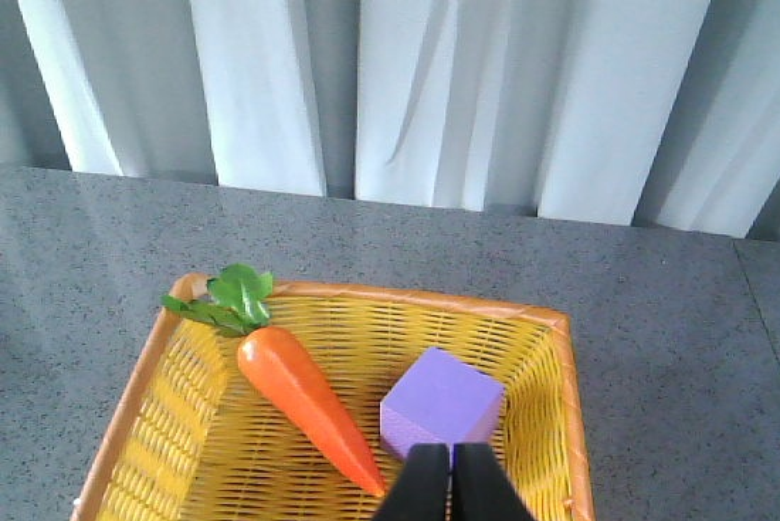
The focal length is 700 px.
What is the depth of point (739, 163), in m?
0.64
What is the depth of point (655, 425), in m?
0.55
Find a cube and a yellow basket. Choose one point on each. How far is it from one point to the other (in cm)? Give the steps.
Cube: pixel (443, 401), depth ≈ 45.6 cm
Yellow basket: pixel (213, 514), depth ≈ 45.1 cm
Difference across the image ≈ 16.4 cm
Depth difference = 45.6 − 45.1 = 0.5 cm
Distance = √(difference across the image² + depth difference²) = √(16.4² + 0.5²) = 16.4 cm
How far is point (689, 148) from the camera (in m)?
0.65
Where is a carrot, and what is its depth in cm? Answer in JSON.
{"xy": [275, 362], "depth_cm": 46.5}
